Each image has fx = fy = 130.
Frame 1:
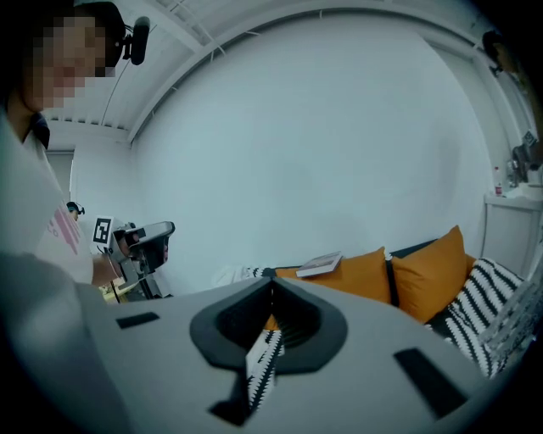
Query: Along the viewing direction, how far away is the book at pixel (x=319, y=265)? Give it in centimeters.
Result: Depth: 47.1 centimetres.
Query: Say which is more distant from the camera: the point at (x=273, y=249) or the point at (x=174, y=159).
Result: The point at (x=174, y=159), I'd say.
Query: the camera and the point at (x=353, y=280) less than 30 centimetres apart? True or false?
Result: False.
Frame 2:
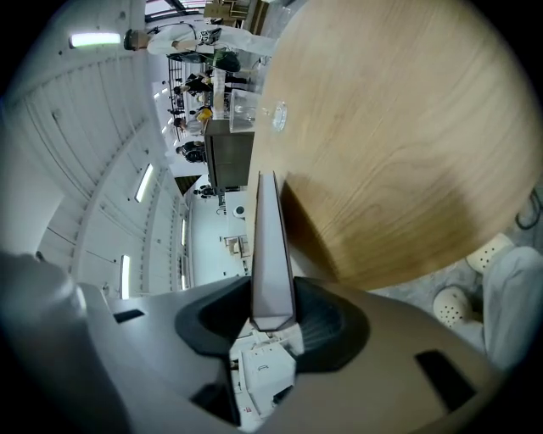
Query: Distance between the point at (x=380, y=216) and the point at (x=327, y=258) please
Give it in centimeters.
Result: Best guess: 9.6 centimetres.
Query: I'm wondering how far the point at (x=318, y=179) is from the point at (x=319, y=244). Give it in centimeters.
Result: That's roughly 9.4 centimetres.
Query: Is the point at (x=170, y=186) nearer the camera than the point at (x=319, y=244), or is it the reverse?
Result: The point at (x=319, y=244) is nearer.
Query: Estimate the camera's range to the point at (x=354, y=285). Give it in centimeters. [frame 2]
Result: Close to 12.4 centimetres.
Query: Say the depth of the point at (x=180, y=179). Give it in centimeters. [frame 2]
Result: It's 421.3 centimetres away.
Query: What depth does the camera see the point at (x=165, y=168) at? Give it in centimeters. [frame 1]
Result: The depth is 98.5 centimetres.
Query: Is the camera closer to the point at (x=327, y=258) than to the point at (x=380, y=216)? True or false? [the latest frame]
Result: False.
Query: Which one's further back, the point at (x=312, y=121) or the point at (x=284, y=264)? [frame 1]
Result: The point at (x=284, y=264), it's more distant.
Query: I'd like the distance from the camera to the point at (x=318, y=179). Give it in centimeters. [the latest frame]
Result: Roughly 16.2 centimetres from the viewpoint.
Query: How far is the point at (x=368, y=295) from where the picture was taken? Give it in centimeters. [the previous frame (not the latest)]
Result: About 39.2 centimetres from the camera.
